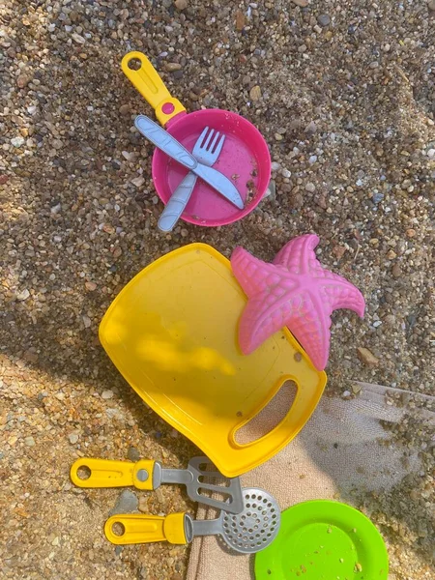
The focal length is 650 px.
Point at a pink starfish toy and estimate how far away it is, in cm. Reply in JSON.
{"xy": [292, 298], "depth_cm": 59.1}
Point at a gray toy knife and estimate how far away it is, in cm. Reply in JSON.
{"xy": [188, 159], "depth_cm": 59.0}
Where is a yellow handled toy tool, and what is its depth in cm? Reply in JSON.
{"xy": [186, 528], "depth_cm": 62.9}
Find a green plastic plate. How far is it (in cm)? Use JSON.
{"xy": [324, 545], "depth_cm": 65.5}
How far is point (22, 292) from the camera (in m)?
0.63
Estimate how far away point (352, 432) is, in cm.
66.9
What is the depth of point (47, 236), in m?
0.63
